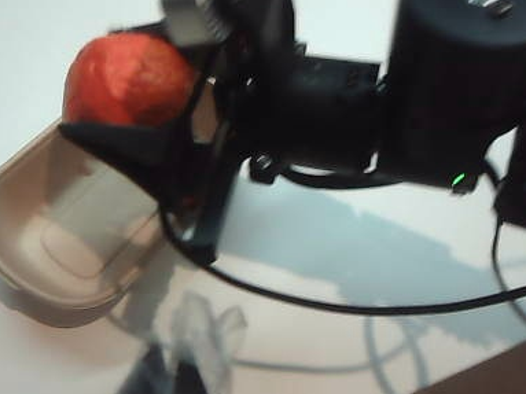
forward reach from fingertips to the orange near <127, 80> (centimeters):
22.1
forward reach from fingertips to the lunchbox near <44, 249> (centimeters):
25.8
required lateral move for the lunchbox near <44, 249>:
left
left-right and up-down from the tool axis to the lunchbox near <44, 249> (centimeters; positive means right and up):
[-11.5, -19.9]
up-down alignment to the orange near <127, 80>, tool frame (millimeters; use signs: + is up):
-56
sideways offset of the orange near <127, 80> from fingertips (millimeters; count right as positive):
-44
